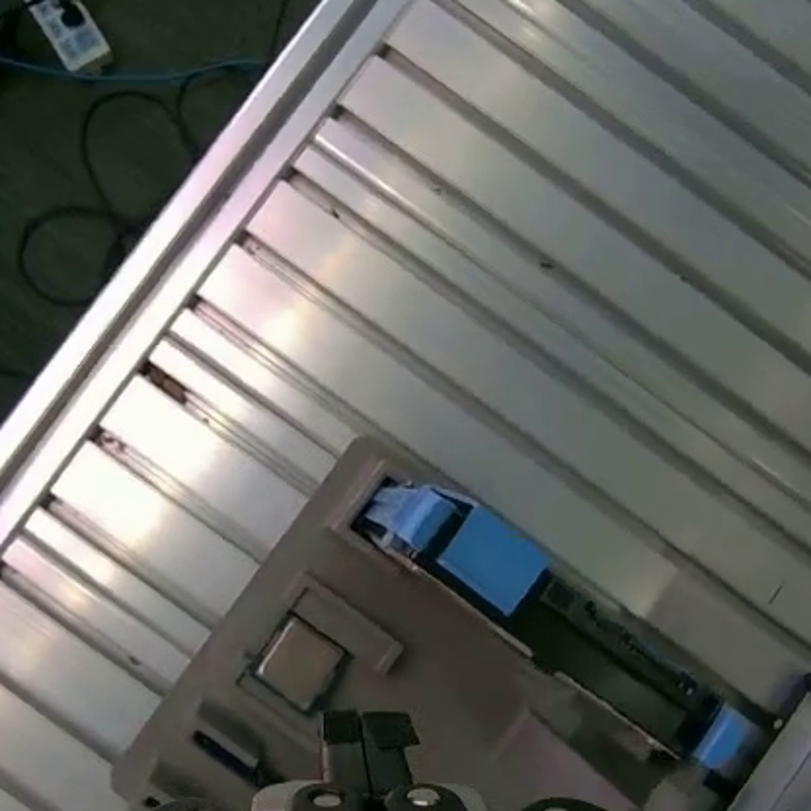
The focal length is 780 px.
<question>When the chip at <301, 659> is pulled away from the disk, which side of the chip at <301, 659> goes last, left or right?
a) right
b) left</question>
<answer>a</answer>
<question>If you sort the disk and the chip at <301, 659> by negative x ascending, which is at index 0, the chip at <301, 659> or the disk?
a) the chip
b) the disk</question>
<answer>b</answer>
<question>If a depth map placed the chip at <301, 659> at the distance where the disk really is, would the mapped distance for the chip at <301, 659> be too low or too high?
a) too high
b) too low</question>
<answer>b</answer>
